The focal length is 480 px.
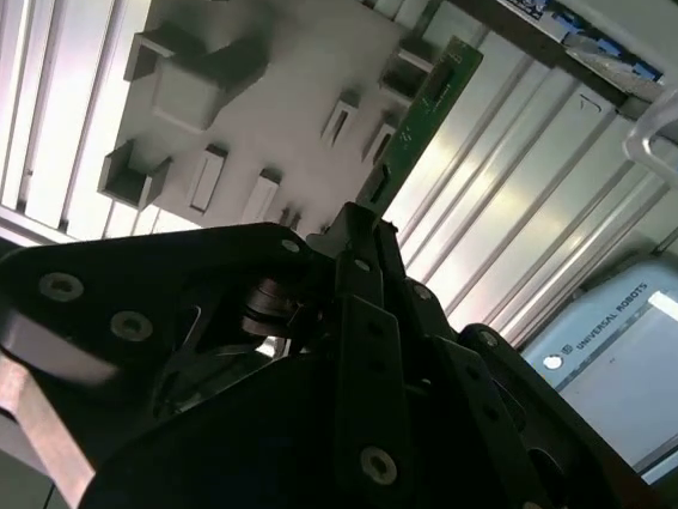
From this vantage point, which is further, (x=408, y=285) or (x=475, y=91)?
(x=475, y=91)

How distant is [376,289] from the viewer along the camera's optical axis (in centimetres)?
11.7

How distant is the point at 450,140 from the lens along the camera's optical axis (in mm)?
378

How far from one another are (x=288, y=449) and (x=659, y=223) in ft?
1.436

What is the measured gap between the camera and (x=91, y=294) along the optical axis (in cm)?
7.6

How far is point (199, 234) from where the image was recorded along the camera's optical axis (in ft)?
0.343

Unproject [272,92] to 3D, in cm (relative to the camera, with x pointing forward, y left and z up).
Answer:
(35.8, 5.0, 12.2)

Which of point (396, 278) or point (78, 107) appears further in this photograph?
point (78, 107)

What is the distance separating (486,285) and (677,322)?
16.5 centimetres

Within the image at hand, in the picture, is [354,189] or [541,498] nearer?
[541,498]

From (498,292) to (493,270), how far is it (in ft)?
0.086

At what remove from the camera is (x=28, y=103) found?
0.380 metres

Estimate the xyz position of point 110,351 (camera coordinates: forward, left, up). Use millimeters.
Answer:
(68, 33, -14)

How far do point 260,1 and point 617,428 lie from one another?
51.7 centimetres

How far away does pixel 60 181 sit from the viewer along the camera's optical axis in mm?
413

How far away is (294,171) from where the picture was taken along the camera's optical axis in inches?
15.28

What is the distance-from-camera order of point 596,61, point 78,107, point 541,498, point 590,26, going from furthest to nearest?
point 78,107 → point 596,61 → point 590,26 → point 541,498

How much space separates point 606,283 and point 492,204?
12.0cm

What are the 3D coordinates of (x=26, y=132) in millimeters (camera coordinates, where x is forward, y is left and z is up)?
(391, 262, 102)

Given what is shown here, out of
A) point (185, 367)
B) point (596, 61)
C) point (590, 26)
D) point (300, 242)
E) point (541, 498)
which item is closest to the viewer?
point (541, 498)

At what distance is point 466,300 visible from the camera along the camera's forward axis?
0.453 meters

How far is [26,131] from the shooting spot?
0.391m

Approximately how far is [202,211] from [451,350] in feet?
1.104
